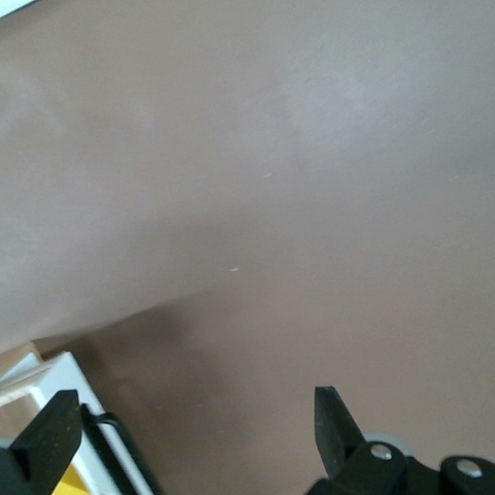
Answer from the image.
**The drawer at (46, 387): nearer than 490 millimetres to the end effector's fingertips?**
Yes.

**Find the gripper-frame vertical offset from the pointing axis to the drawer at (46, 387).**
Down 108 millimetres.

